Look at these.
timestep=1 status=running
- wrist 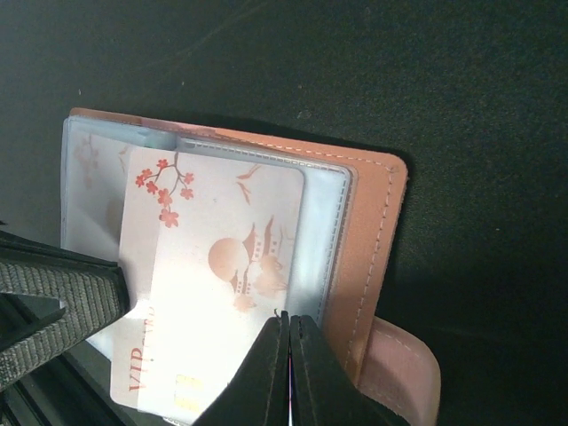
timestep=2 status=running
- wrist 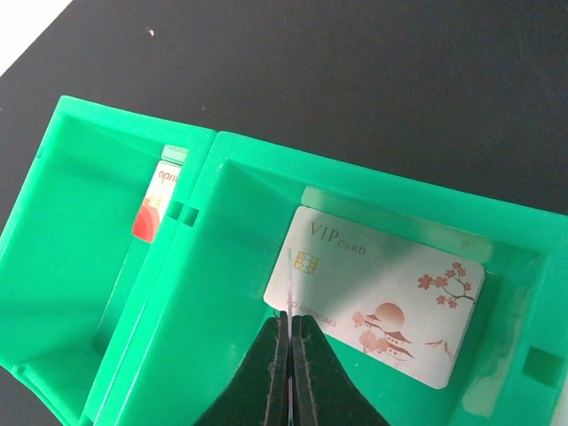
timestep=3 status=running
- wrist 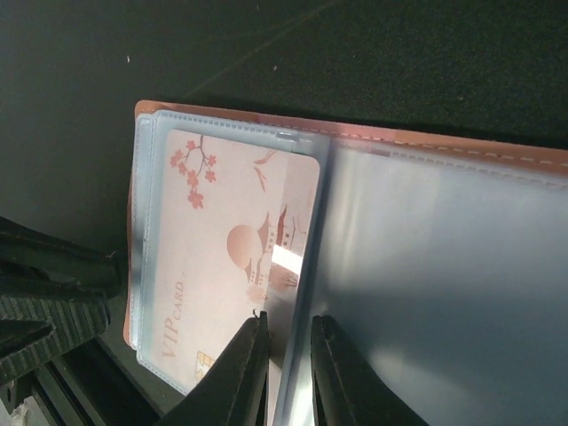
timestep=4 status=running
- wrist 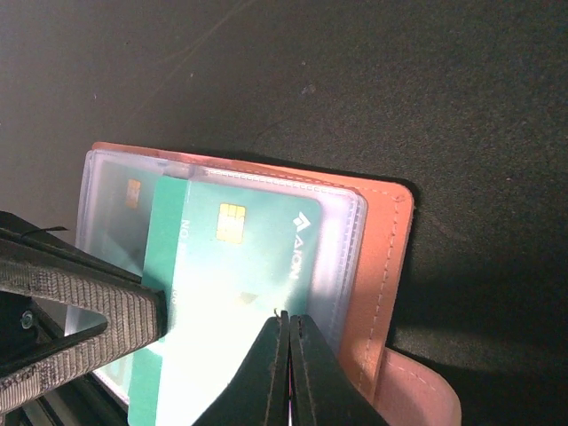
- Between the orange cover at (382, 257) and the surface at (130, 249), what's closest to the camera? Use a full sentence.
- Comparing the orange cover at (382, 257) with the surface at (130, 249), the nearer to the camera is the orange cover at (382, 257).
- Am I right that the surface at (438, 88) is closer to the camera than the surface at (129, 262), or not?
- Yes.
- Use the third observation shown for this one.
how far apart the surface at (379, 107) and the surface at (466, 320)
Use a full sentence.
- A straight line from the surface at (379, 107) to the surface at (466, 320) would be 0.052 m long.
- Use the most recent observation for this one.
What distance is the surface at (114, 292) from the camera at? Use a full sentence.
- Relative to the camera, the surface at (114, 292) sits at a depth of 0.103 m.
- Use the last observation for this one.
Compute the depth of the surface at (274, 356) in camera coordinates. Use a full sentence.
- In camera coordinates, the surface at (274, 356) has a depth of 0.069 m.
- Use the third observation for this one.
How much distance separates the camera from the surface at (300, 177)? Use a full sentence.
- The camera is separated from the surface at (300, 177) by 0.086 m.
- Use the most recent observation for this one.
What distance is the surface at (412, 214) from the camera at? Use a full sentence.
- The surface at (412, 214) appears at a camera distance of 0.082 m.
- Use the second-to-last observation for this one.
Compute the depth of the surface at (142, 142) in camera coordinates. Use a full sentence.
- Relative to the camera, the surface at (142, 142) sits at a depth of 0.117 m.
